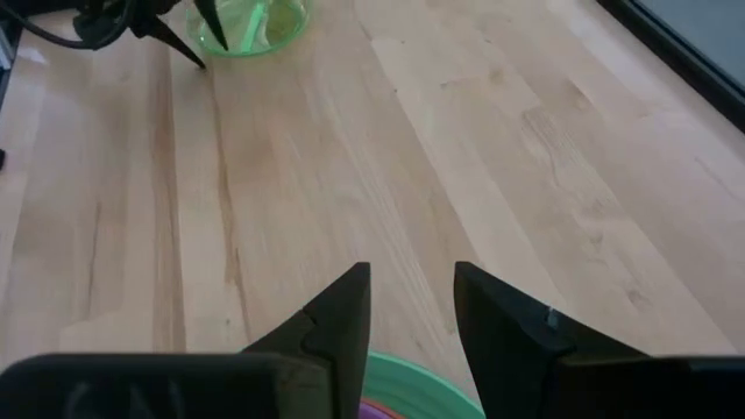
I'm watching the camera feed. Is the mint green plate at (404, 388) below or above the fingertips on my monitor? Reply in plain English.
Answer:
The mint green plate at (404, 388) appears below the fingertips in the camera image.
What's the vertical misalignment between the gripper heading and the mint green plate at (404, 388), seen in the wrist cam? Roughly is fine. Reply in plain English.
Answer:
It's 124 millimeters down.
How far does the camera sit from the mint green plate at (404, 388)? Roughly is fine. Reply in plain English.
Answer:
Roughly 227 millimeters from the viewpoint.
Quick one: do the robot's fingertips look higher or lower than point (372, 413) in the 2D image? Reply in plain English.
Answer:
The robot's fingertips are higher in the 2D image.
